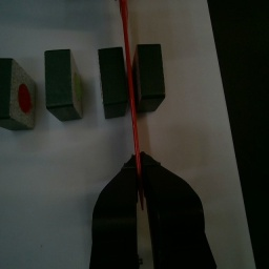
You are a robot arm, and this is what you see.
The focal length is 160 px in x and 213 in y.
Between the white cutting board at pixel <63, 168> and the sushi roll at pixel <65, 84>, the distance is 6.0 cm.
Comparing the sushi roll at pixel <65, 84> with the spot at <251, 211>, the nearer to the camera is the sushi roll at pixel <65, 84>.
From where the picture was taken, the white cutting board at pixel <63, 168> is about 15.1 cm away.
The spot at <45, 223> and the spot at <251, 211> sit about 19.9 cm from each other.
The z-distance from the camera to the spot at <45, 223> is 14.5 cm.
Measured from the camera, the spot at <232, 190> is 16.2 cm away.
